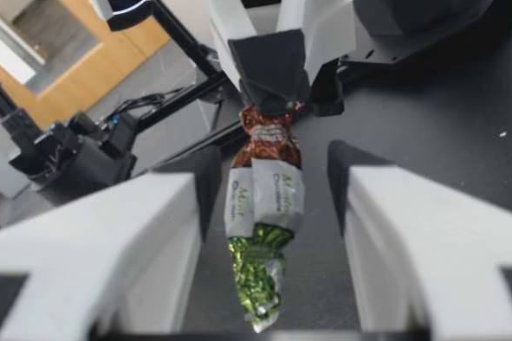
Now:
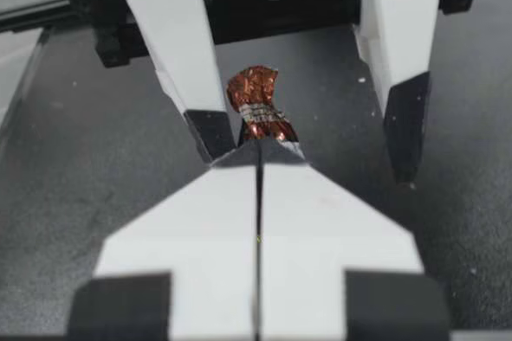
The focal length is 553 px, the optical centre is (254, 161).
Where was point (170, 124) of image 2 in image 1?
[318, 223]
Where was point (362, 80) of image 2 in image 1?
[502, 134]
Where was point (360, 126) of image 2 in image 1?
[511, 181]
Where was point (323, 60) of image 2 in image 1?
[457, 126]
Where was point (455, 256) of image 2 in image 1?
out of view
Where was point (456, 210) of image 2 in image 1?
out of view
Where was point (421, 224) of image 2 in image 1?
out of view
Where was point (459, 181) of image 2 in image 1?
out of view
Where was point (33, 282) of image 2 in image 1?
out of view
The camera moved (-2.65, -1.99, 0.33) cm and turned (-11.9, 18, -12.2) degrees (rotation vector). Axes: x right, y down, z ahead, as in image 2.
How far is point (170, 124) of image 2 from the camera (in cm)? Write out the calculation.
Same point in image 1: (318, 223)
Lens distortion: small
Without the rotation = (318, 223) rotated by (11.9, -18, 12.2) degrees = (141, 101)
Parallax in x = 141 - 170 = -29 px
Pixels from centre = 141 - 254 = -113 px
Depth = (focal length × move right - pixels from centre × move ahead) / parallax = (553 × (-2.65) - (-113) × 0.33) / (-29) = (-1465.45 - (-37.29)) / (-29) = -1428.16 / (-29) = 49.2 cm
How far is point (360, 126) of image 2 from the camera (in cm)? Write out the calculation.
Same point in image 1: (511, 181)
Lens distortion: small
Without the rotation = (511, 181) rotated by (11.9, -18, 12.2) degrees = (325, 101)
Parallax in x = 325 - 360 = -35 px
Pixels from centre = 325 - 254 = 71 px
Depth = (focal length × move right - pixels from centre × move ahead) / parallax = (553 × (-2.65) - 71 × 0.33) / (-35) = (-1465.45 - 23.43) / (-35) = -1488.88 / (-35) = 42.5 cm
